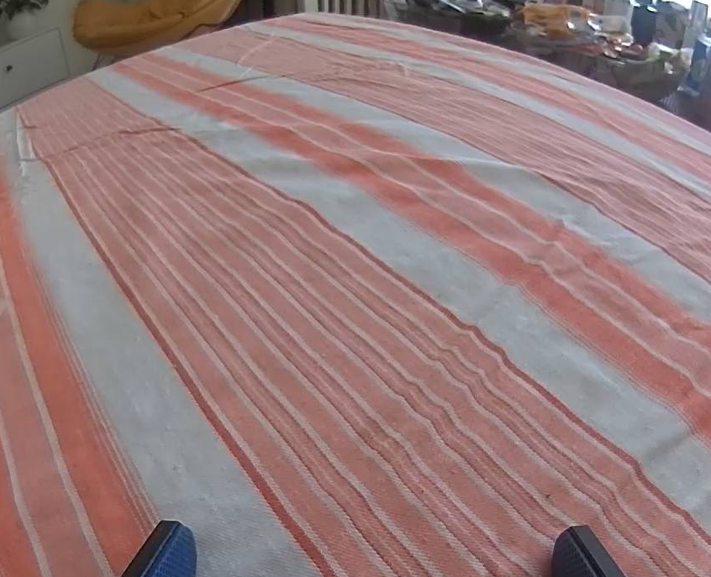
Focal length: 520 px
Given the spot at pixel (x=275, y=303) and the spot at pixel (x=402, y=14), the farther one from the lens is the spot at pixel (x=402, y=14).
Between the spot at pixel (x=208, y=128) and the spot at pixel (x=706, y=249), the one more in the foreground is the spot at pixel (x=706, y=249).
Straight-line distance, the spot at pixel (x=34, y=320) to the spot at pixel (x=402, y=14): 735 millimetres.
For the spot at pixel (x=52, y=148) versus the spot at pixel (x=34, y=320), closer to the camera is the spot at pixel (x=34, y=320).
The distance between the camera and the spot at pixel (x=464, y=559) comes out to 106 millimetres.
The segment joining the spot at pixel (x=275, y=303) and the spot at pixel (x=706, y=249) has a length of 194 millimetres.
